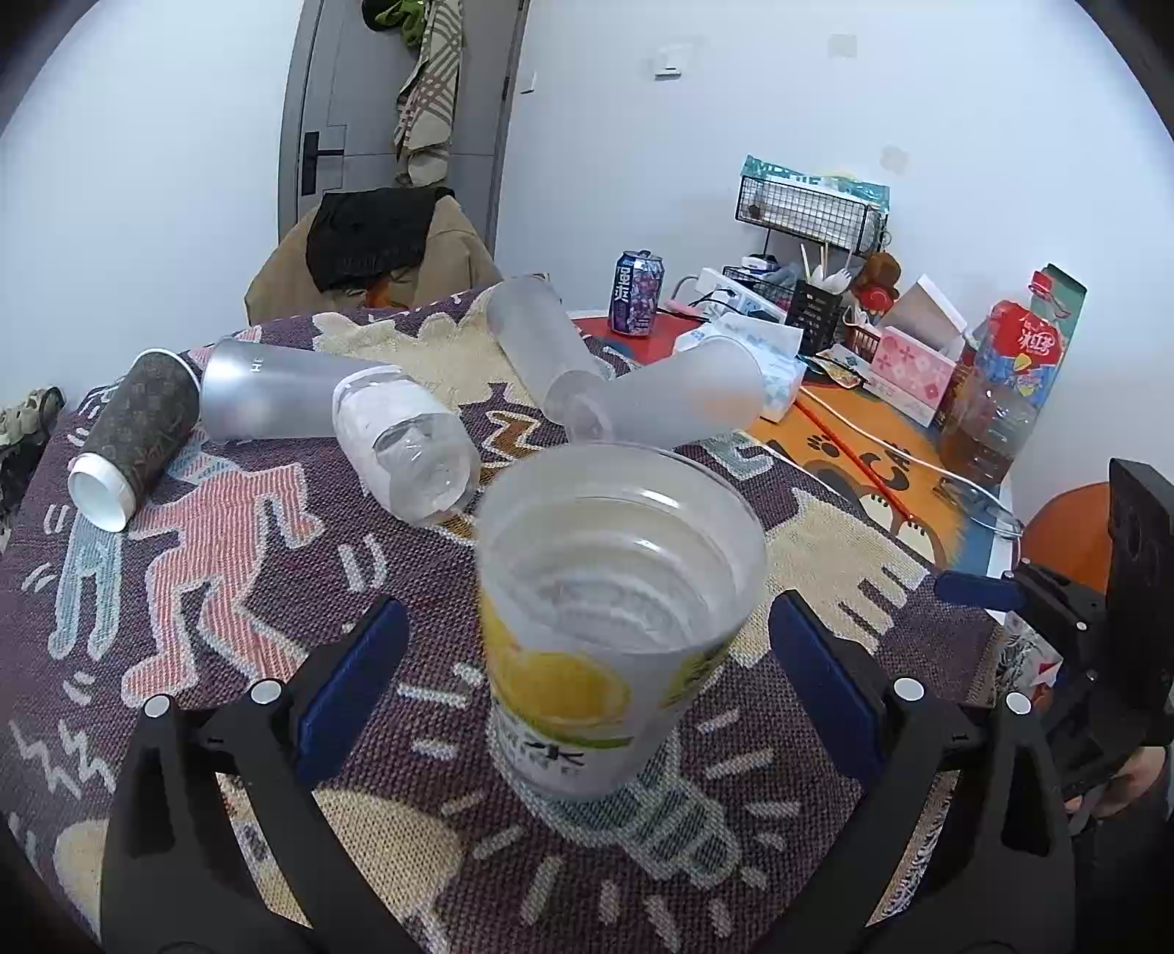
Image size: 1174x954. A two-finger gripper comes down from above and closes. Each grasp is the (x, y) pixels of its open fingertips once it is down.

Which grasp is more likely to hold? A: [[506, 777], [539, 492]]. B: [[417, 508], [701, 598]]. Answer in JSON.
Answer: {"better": "A", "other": "finger_hits_object"}

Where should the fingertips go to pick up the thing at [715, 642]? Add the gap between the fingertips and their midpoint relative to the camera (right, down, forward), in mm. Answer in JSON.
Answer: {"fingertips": [[449, 557], [762, 651]], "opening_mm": 85, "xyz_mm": [4, 35, 108]}

